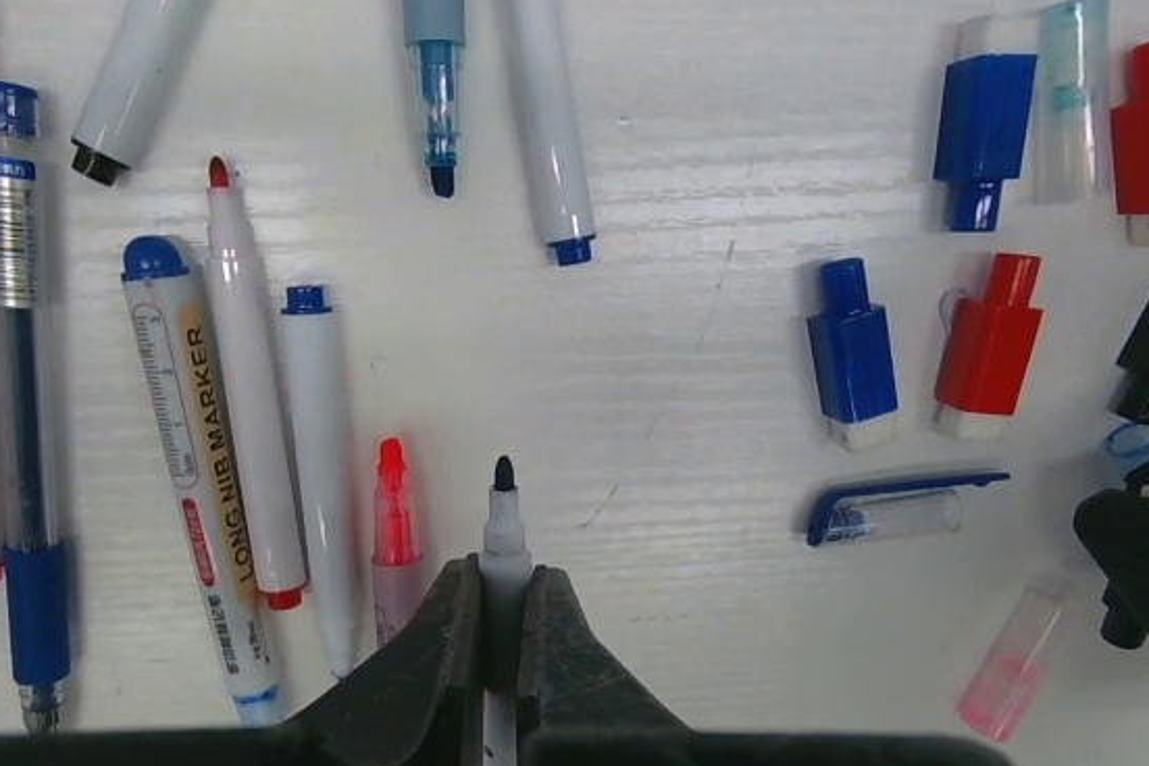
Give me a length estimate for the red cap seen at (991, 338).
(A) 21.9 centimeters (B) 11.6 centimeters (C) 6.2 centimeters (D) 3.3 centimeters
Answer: D
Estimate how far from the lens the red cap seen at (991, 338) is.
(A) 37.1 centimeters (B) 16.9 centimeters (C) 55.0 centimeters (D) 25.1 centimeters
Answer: B
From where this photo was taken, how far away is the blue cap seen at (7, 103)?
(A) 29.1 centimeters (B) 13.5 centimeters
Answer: B
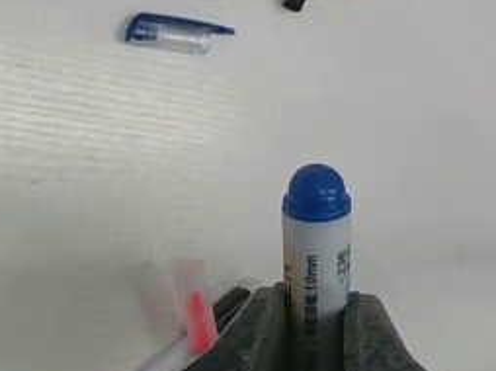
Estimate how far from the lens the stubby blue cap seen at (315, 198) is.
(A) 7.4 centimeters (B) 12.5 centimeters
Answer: B
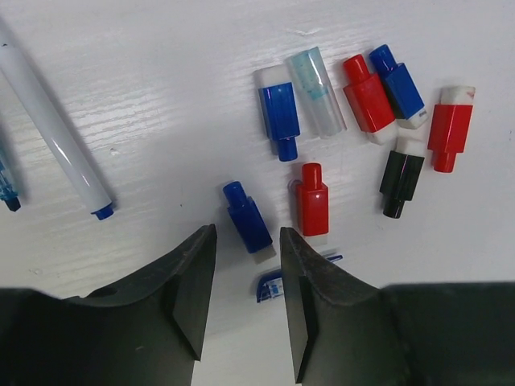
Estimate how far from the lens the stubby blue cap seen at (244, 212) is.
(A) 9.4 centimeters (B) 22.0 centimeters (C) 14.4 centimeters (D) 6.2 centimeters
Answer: C
